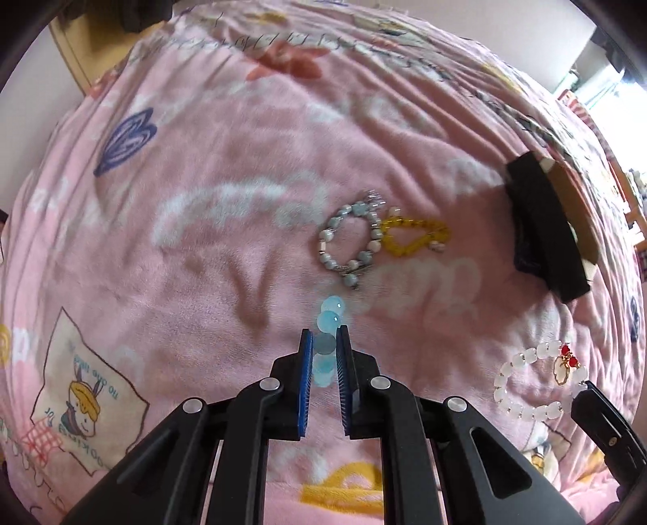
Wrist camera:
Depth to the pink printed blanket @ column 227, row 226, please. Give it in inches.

~7.7 inches

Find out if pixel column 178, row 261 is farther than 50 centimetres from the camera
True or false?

false

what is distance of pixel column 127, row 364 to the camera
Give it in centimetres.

~16.2 centimetres

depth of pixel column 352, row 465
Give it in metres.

~0.163 metres

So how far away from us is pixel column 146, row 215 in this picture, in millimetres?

~188 millimetres

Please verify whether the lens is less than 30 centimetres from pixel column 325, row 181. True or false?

true

